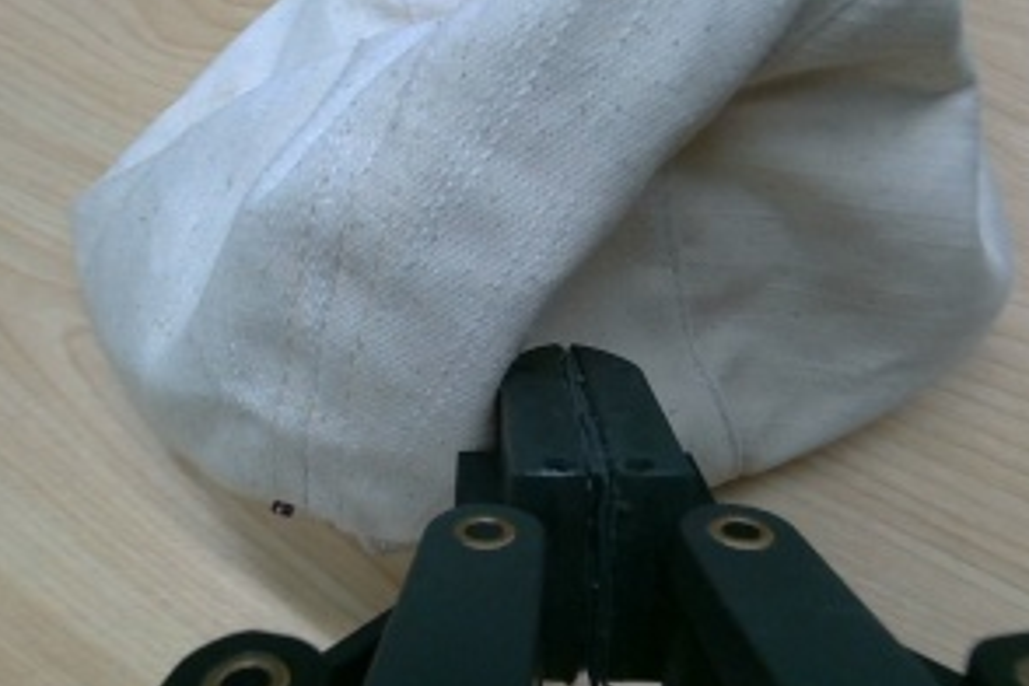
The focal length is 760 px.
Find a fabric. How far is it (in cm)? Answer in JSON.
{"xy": [617, 145], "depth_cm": 9.0}
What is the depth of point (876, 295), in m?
0.130
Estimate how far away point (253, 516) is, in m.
0.154
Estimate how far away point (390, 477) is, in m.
0.106
